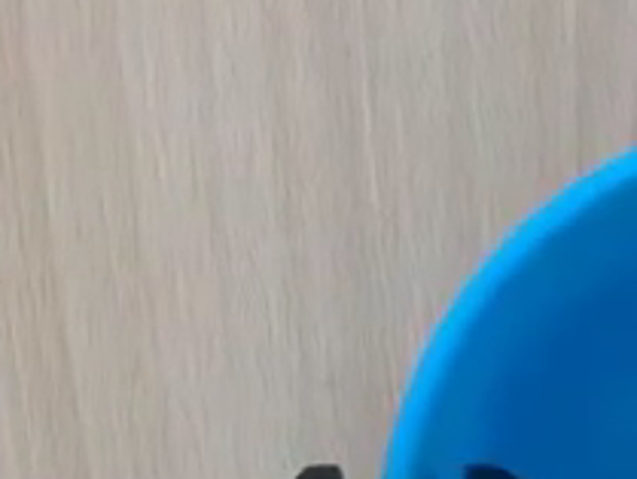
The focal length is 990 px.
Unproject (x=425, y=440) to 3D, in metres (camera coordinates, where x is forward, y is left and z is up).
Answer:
(0.098, -0.011, -0.020)

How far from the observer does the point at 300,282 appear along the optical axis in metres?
0.203

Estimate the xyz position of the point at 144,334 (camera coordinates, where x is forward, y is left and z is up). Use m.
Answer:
(0.210, 0.037, -0.020)

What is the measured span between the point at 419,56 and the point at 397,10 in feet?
0.036

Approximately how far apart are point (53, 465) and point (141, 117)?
0.078 m

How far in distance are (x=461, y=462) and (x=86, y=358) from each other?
0.124 metres

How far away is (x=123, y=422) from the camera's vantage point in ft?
0.682

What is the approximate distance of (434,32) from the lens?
0.205 meters

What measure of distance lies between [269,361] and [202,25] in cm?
7.5

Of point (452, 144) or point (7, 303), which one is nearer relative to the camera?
point (452, 144)

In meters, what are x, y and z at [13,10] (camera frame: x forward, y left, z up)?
(0.232, 0.070, 0.052)

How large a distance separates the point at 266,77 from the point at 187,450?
0.080 metres

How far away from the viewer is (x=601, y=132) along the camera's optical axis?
19.2 cm

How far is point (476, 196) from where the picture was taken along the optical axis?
196 millimetres

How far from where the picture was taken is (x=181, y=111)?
217mm

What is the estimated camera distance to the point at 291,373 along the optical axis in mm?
200

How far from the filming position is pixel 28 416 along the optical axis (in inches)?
8.43

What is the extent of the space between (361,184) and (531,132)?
3.5 cm

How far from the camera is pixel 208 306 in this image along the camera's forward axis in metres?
0.208
